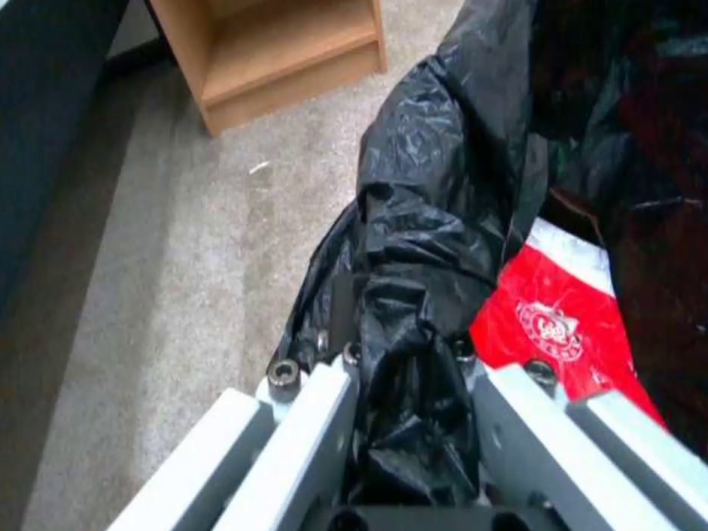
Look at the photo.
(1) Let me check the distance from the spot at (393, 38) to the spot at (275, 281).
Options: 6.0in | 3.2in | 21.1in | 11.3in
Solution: 21.1in
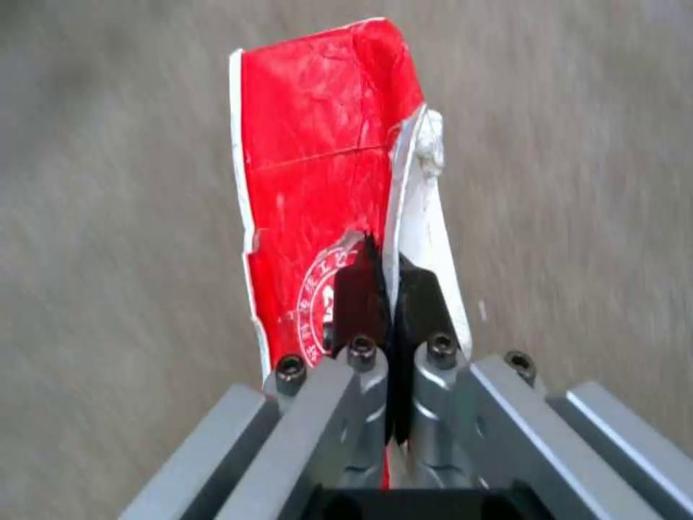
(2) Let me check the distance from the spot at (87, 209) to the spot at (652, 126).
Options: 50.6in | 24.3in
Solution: 24.3in
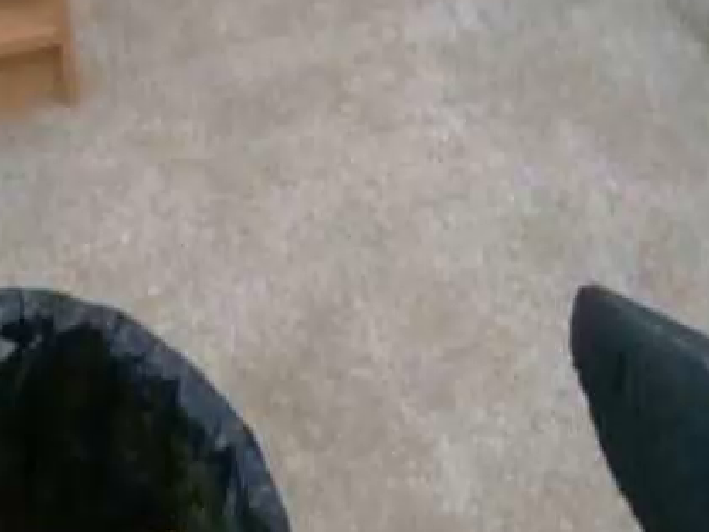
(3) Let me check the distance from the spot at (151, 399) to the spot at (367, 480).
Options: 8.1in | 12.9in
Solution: 12.9in
